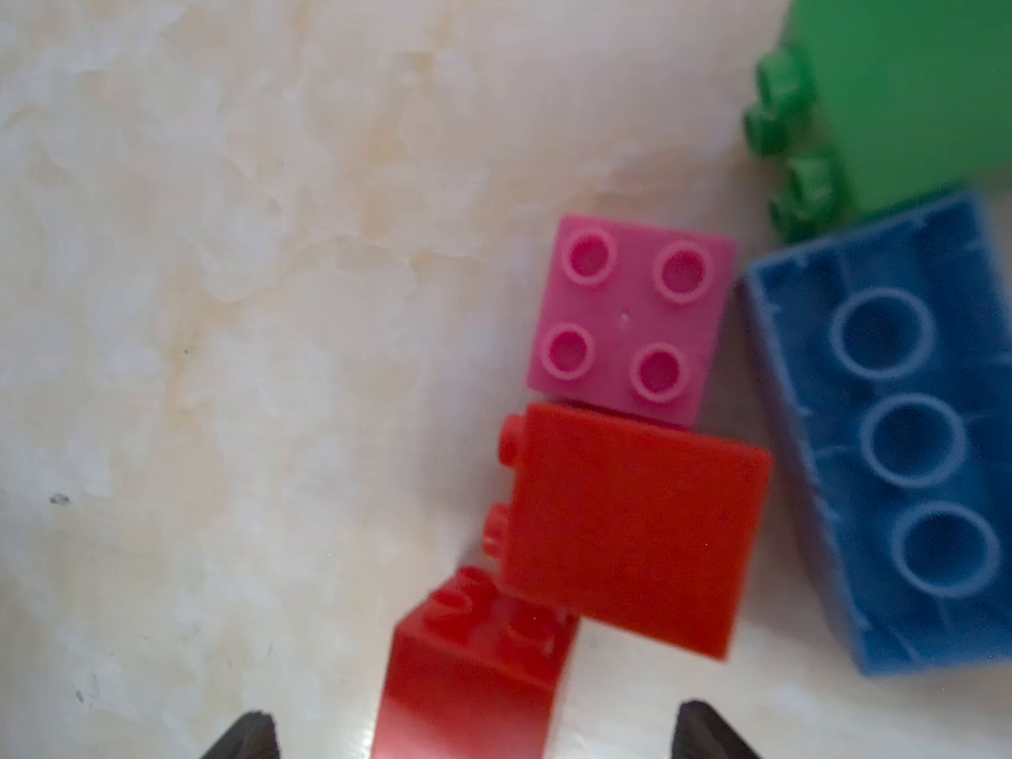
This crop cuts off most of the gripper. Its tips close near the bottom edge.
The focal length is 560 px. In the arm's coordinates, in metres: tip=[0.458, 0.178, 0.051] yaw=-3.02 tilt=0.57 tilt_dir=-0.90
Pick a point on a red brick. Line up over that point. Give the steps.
Red brick: at (465, 746)
Going straight down, the gripper lands at: (489, 724)
Error right in the picture: about -0.005 m
Error up in the picture: about -0.004 m
Picture right, in the arm's axes = (cos(yaw), sin(yaw)) = (cos(-3.02), sin(-3.02)) = (-0.993, -0.121)
Picture up, in the arm's axes = (-sin(yaw), cos(yaw)) = (0.121, -0.993)
Move = error right * picture right + error up * picture up = -0.005 * (-0.993, -0.121) + (-0.004) * (0.121, -0.993) = (0.004, 0.005) m
Target = tip + move = (0.458, 0.178) + (0.004, 0.005) = (0.462, 0.183) m
Length of the move = sqrt(0.004^2 + 0.005^2) = 0.006 m
Lined up to begin with (within 0.02 m)? 0.006 < 0.02, so yes
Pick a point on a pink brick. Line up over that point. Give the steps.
Pink brick: at (633, 318)
Going straight down, the gripper lands at: (489, 724)
Error right in the picture: about 0.024 m
Error up in the picture: about 0.069 m
Picture right, in the arm's axes = (cos(yaw), sin(yaw)) = (cos(-3.02), sin(-3.02)) = (-0.993, -0.121)
Picture up, in the arm's axes = (-sin(yaw), cos(yaw)) = (0.121, -0.993)
Move = error right * picture right + error up * picture up = 0.024 * (-0.993, -0.121) + 0.069 * (0.121, -0.993) = (-0.015, -0.071) m
Target = tip + move = (0.458, 0.178) + (-0.015, -0.071) = (0.443, 0.107) m
Length of the move = sqrt((-0.015)^2 + (-0.071)^2) = 0.073 m
Lined up to begin with (within 0.02 m)? 0.073 >= 0.02, so no
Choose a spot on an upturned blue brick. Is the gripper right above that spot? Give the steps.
Upturned blue brick: at (924, 434)
Going straight down, the gripper lands at: (489, 724)
Error right in the picture: about 0.067 m
Error up in the picture: about 0.049 m
Picture right, in the arm's axes = (cos(yaw), sin(yaw)) = (cos(-3.02), sin(-3.02)) = (-0.993, -0.121)
Picture up, in the arm's axes = (-sin(yaw), cos(yaw)) = (0.121, -0.993)
Move = error right * picture right + error up * picture up = 0.067 * (-0.993, -0.121) + 0.049 * (0.121, -0.993) = (-0.061, -0.057) m
Target = tip + move = (0.458, 0.178) + (-0.061, -0.057) = (0.397, 0.121) m
Length of the move = sqrt((-0.061)^2 + (-0.057)^2) = 0.083 m
Lined up (within 0.02 m)? 0.083 >= 0.02, so no
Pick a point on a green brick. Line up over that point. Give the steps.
Green brick: at (977, 72)
Going straight down, the gripper lands at: (489, 724)
Error right in the picture: about 0.069 m
Error up in the picture: about 0.094 m
Picture right, in the arm's axes = (cos(yaw), sin(yaw)) = (cos(-3.02), sin(-3.02)) = (-0.993, -0.121)
Picture up, in the arm's axes = (-sin(yaw), cos(yaw)) = (0.121, -0.993)
Move = error right * picture right + error up * picture up = 0.069 * (-0.993, -0.121) + 0.094 * (0.121, -0.993) = (-0.057, -0.102) m
Target = tip + move = (0.458, 0.178) + (-0.057, -0.102) = (0.401, 0.076) m
Length of the move = sqrt((-0.057)^2 + (-0.102)^2) = 0.117 m
Lined up to begin with (within 0.02 m)? 0.117 >= 0.02, so no
